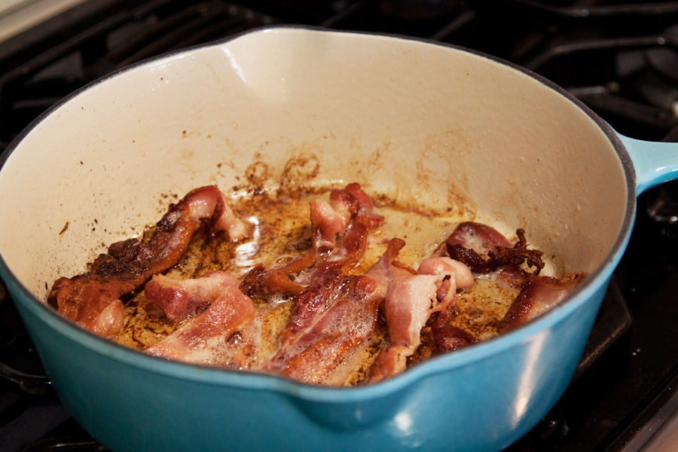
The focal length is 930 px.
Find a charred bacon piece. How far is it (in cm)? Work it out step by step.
Position in the image: (139, 261)
Edge pixels: (64, 316), (225, 198)
Span in the image = sqrt((225 - 64)^2 + (316 - 198)^2) = 200 px
Physical span: about 8.5 cm
Depth = focal length * physical span / span in the image = 930 * 8.5 / 200 = 39.5 cm
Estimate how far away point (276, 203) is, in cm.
43.9
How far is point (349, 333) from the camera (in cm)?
36.0
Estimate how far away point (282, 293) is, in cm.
38.1
